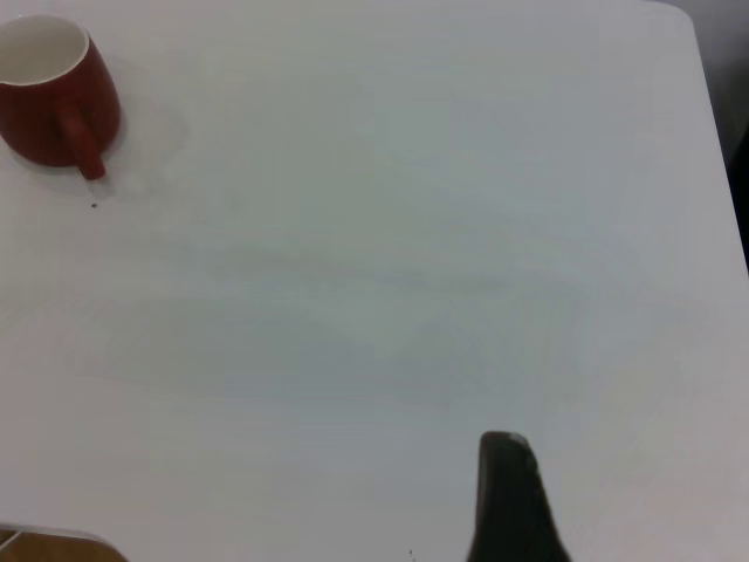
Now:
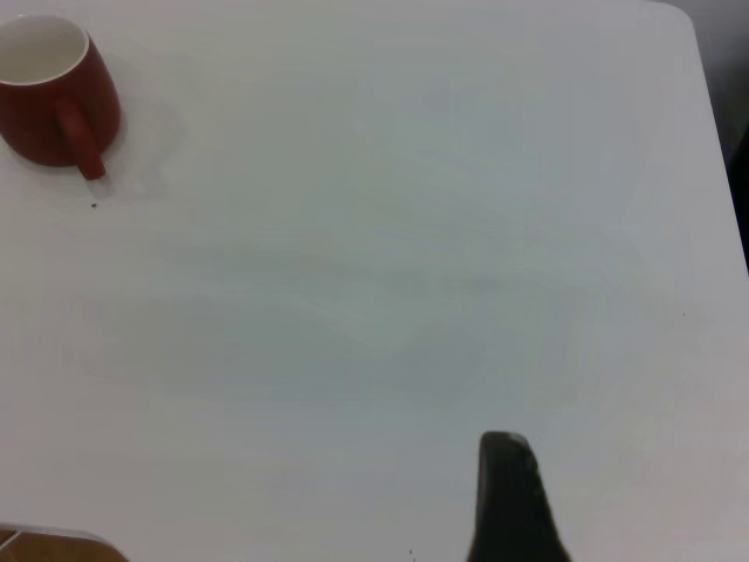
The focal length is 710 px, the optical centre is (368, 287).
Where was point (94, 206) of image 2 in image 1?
[94, 206]
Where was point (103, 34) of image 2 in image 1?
[102, 35]
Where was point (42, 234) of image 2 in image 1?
[42, 234]
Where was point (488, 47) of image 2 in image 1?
[488, 47]
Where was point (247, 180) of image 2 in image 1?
[247, 180]
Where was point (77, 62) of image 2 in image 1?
[77, 62]
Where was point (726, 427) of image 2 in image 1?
[726, 427]
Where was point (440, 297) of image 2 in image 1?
[440, 297]
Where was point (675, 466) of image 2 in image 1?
[675, 466]
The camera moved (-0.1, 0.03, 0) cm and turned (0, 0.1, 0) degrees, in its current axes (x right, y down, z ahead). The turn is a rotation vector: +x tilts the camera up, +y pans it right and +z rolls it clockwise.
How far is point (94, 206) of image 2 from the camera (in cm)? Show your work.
Match in image 1: (94, 206)
Lens distortion: small
Without the rotation = (94, 206) rotated by (0, -0.1, 0) degrees = (93, 206)
Parallax in x = 93 - 94 = -1 px, too small to triangulate
Depth ≈ 55.9 cm
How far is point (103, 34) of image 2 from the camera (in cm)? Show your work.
Match in image 1: (102, 35)
Lens distortion: small
Without the rotation = (102, 35) rotated by (0, -0.1, 0) degrees = (101, 35)
Parallax in x = 101 - 103 = -2 px, too small to triangulate
Depth ≈ 65.1 cm
